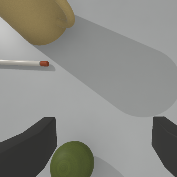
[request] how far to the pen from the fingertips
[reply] 16.5 centimetres.
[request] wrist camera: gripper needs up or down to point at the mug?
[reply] Up.
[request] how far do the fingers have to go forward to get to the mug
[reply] 8.1 centimetres.
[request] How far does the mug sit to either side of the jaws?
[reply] Left 8.2 centimetres.
